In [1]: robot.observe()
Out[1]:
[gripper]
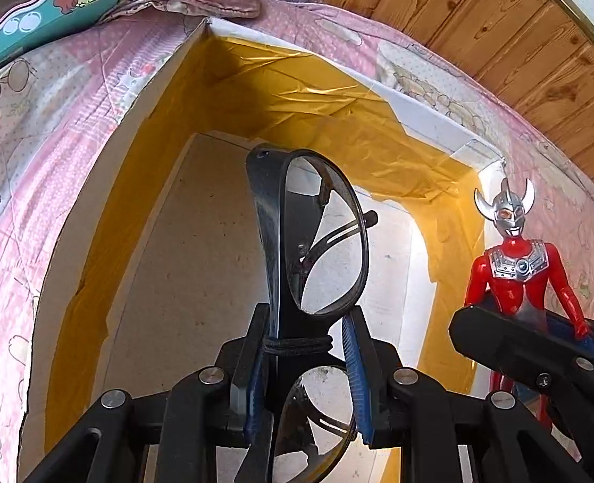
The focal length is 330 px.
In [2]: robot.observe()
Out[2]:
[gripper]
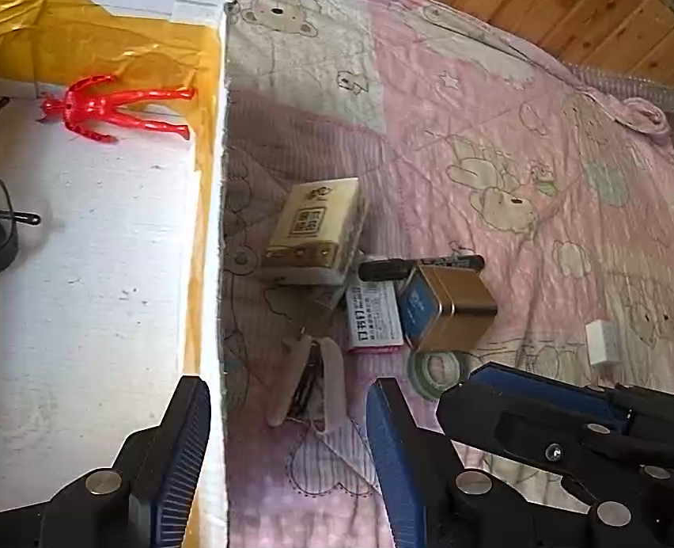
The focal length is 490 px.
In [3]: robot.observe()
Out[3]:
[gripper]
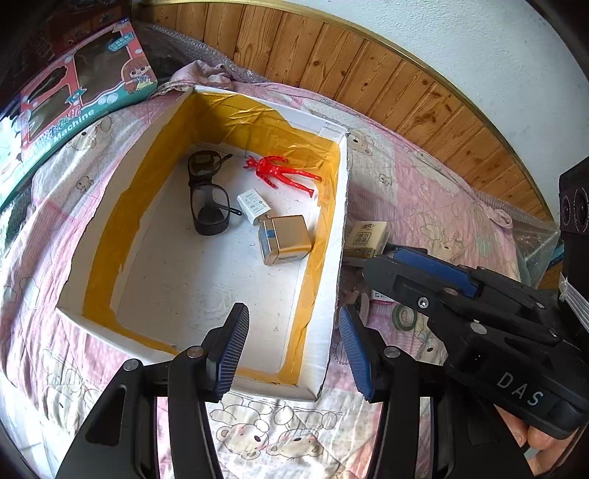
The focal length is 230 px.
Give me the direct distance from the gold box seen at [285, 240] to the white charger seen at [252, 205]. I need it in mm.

Approximately 74 millimeters.

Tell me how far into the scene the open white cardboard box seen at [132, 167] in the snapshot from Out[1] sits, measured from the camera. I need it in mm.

Its depth is about 155 millimeters.

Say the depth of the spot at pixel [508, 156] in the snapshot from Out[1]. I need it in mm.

The spot at pixel [508, 156] in the snapshot from Out[1] sits about 402 millimeters away.

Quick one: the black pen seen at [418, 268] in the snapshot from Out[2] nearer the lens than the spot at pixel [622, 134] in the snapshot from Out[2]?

yep

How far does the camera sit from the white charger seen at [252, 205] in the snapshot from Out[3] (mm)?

296 millimeters.

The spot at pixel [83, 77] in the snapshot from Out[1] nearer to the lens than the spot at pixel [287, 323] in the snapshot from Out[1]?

nope

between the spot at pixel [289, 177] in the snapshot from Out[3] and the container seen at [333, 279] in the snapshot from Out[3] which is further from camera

Looks like the spot at pixel [289, 177] in the snapshot from Out[3].

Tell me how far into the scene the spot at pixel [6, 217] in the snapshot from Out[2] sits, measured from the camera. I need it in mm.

Approximately 250 millimeters.

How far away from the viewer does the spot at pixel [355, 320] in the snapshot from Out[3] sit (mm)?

The spot at pixel [355, 320] in the snapshot from Out[3] sits about 104 millimeters away.

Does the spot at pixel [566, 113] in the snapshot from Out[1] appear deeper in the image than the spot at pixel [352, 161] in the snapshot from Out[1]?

yep

